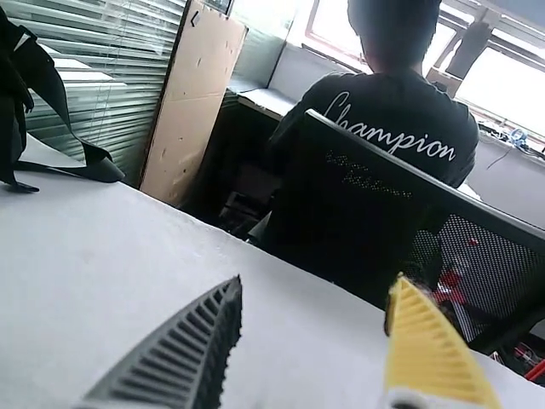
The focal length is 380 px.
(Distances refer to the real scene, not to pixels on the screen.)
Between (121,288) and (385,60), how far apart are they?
2.430 feet

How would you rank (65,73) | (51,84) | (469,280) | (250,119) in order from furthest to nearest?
(250,119)
(65,73)
(469,280)
(51,84)

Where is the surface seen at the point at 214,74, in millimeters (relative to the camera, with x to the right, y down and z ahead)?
(-195, -424, 1250)

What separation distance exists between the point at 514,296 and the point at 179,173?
1078 mm

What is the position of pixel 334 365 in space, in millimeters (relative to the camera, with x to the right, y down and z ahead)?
(60, 161, 386)

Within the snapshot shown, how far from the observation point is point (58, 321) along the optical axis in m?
0.308

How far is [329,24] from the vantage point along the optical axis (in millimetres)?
2334

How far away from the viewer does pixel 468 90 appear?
2.341 meters

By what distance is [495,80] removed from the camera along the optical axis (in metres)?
2.285

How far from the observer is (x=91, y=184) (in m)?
0.505

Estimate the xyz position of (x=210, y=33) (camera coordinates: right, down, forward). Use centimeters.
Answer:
(-17.7, -48.0, 108.0)

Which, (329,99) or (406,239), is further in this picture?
(329,99)

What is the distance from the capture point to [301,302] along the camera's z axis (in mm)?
457

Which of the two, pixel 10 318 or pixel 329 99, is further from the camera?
pixel 329 99

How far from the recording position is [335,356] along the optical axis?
39.9 cm

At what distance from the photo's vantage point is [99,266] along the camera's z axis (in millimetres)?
381

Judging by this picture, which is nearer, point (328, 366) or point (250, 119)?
point (328, 366)

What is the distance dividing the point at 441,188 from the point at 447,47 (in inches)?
82.66

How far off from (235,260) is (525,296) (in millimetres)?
417

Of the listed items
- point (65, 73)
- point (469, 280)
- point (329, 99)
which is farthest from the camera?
point (329, 99)

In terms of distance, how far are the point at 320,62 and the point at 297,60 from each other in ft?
0.411

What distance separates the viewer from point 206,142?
1.497 m

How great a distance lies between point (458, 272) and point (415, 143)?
0.363 meters
